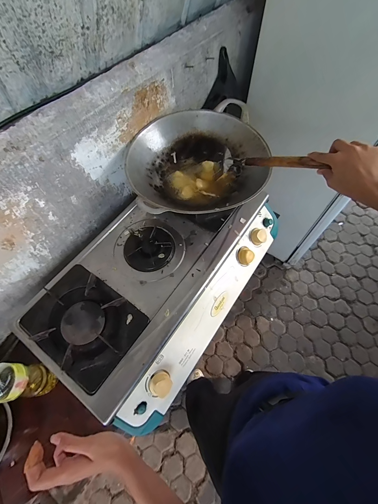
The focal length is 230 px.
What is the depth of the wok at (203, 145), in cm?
64.1
